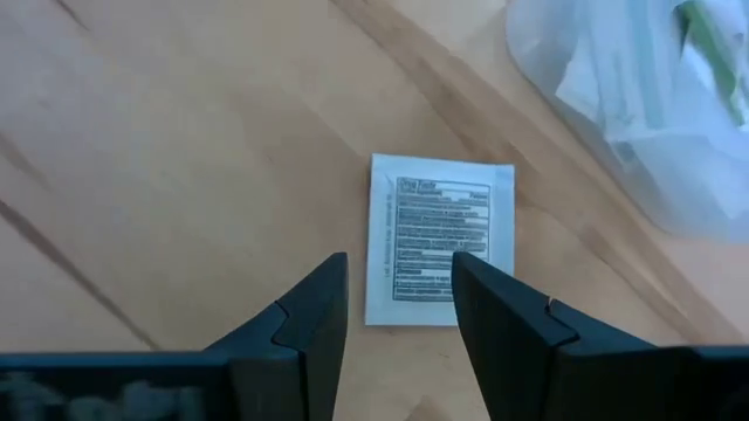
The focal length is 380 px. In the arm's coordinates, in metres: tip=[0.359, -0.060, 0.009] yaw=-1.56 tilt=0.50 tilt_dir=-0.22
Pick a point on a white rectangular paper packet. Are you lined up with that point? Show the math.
White rectangular paper packet: at (440, 200)
Spot straight below the gripper: (397, 270)
Offset right in the image ≈ 0.015 m
Offset up in the image ≈ 0.024 m
Image right, in the arm's axes = (cos(yaw), sin(yaw)) = (cos(-1.56), sin(-1.56)) = (0.011, -1.000)
Image up, in the arm's axes = (-sin(yaw), cos(yaw)) = (1.000, 0.011)
Move = offset right × image right + offset up × image up = 0.015 × (0.011, -1.000) + 0.024 × (1.000, 0.011) = (0.024, -0.015) m
New position = tip + move = (0.359, -0.060) + (0.024, -0.015) = (0.383, -0.075) m
Length of the move = √(0.024² + (-0.015)²) = 0.028 m
Lined up (within 0.02 m)? 0.028 ≥ 0.02, so no
